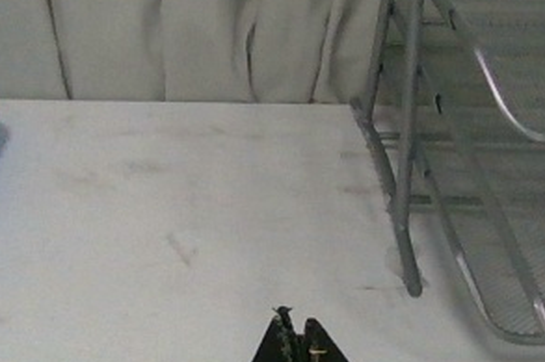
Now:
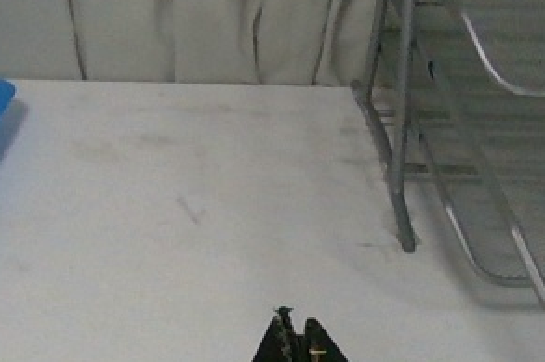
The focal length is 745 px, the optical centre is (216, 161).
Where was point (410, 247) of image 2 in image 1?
[416, 291]
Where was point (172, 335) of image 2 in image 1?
out of view
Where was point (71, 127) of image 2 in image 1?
[55, 153]
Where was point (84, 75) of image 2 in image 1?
[69, 94]
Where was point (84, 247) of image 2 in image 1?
[67, 294]
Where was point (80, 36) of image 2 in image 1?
[64, 55]
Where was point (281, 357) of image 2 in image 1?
on the gripper
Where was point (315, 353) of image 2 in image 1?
on the gripper
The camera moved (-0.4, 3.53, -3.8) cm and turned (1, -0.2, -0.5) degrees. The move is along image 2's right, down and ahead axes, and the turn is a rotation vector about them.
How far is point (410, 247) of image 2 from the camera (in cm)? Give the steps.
Match in image 1: (416, 291)
Lens distortion: small
Corrected for the turn = (416, 291) rotated by (-1, 0.2, 0.5) degrees = (418, 306)
Shift in y = 306 − 247 = 59 px
Pixels from centre = 306 − 161 = 145 px
Depth = (focal length × move down − pixels from centre × move ahead) / shift = (745 × 3.53 − 145 × (-3.8)) / 59 = (2629.85 − (-551)) / 59 = 3180.85 / 59 = 53.9 cm
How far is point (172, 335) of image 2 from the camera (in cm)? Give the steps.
Match in image 1: out of view, so can't triangulate
Depth ≈ 46.3 cm
